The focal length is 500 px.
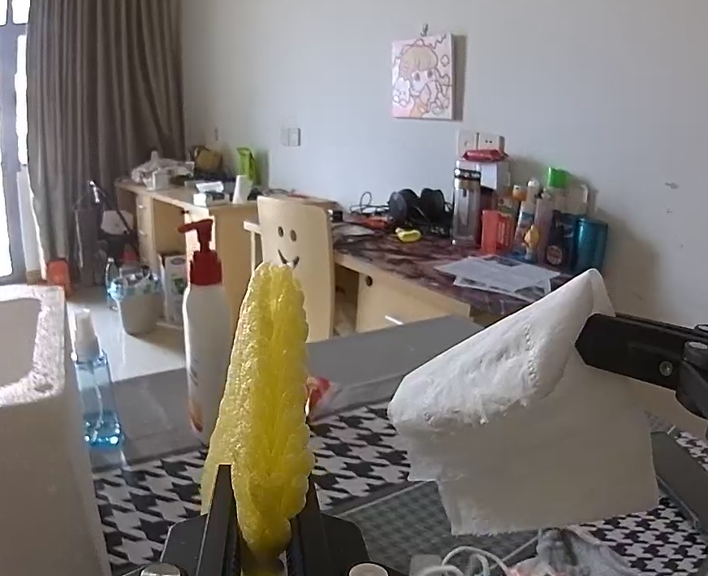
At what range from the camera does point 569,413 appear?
17.2cm

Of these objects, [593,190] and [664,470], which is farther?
[593,190]

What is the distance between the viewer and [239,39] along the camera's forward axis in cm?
263.1

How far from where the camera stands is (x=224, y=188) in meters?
2.01

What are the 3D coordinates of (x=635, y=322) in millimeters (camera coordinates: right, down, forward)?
(100, 9, 157)

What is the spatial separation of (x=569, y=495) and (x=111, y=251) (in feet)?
10.45

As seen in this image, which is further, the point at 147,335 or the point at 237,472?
the point at 147,335

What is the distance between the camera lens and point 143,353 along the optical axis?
2255 millimetres

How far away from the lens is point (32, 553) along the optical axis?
0.19 m

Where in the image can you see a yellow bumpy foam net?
(266, 402)

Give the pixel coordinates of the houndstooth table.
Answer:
[177,516]

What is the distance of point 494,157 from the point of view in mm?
1391

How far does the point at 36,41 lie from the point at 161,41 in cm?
95.8

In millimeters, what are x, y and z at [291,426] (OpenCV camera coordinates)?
(-11, 26, 90)

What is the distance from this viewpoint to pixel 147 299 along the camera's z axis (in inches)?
97.74

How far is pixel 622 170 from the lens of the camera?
1137mm

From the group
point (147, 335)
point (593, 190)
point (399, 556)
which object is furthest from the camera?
point (147, 335)

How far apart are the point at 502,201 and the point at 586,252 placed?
0.28 metres

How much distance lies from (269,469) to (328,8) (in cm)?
226.6
